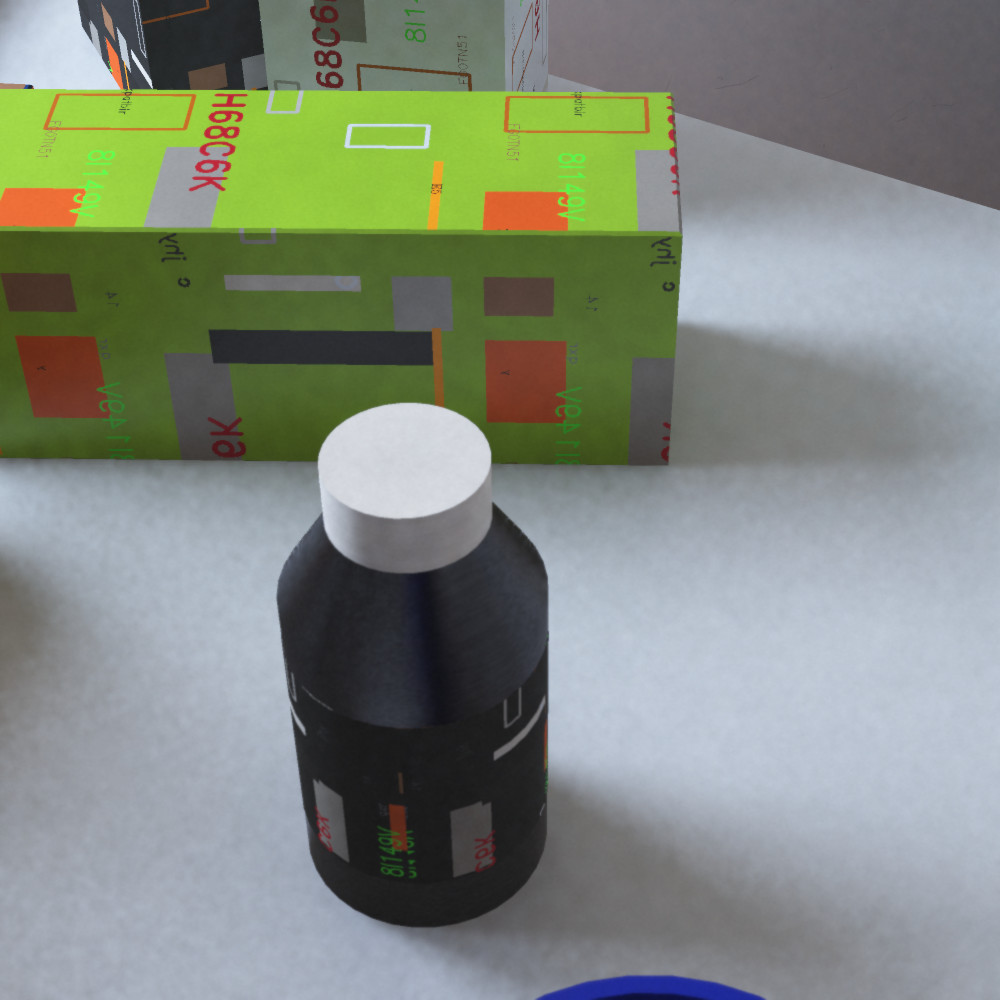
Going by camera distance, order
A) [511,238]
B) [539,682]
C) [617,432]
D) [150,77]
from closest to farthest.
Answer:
[539,682] < [511,238] < [617,432] < [150,77]

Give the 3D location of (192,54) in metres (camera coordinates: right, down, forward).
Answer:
(-0.092, -0.133, 0.570)

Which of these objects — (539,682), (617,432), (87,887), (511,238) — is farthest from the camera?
(617,432)

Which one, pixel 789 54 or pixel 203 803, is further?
pixel 789 54

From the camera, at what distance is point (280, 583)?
35.2cm

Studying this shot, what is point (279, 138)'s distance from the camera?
0.465m

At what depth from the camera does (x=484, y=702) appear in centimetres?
34.2

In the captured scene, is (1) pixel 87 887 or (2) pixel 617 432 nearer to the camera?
(1) pixel 87 887

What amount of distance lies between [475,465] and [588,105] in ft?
0.570

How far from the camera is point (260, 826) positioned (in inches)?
15.81

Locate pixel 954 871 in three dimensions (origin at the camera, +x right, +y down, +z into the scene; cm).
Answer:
(9.3, 7.6, 39.1)

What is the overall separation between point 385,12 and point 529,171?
0.096m

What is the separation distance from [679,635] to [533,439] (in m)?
0.068

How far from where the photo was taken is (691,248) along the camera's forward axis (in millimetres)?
551

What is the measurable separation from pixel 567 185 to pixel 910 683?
139 millimetres

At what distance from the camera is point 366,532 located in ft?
1.061

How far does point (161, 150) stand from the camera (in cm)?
46.2

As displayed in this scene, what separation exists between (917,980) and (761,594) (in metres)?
0.107

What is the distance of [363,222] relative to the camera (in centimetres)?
43.8

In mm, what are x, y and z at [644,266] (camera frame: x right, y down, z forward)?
(33, -54, 440)

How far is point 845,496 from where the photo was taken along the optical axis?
47.4 centimetres

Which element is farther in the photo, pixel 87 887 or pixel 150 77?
pixel 150 77

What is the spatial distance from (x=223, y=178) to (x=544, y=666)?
0.162m
